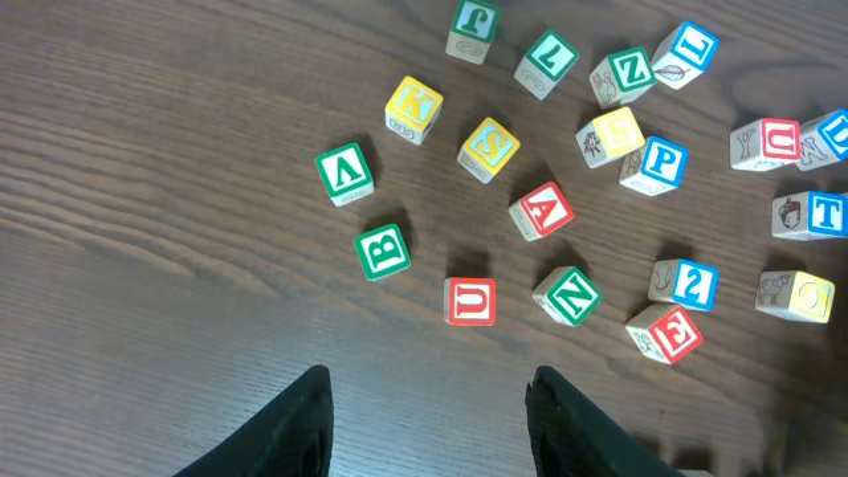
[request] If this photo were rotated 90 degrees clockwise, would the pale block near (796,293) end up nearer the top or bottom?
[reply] bottom
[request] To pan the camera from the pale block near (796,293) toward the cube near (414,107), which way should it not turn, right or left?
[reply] right
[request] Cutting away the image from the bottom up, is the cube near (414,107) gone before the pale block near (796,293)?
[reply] no
